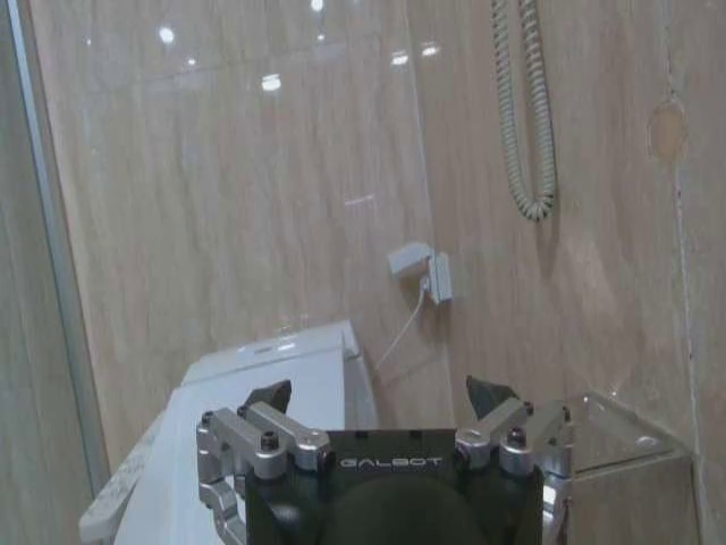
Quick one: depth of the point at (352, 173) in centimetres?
100.2
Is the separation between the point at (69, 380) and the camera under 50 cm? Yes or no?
No.
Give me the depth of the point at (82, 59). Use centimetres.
97.7
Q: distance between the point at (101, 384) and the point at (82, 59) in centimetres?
66.3
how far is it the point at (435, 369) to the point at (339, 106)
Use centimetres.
60.6
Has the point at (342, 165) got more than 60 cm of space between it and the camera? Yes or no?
Yes.
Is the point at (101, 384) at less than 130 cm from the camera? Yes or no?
Yes.
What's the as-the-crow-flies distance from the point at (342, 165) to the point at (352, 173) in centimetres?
3.2
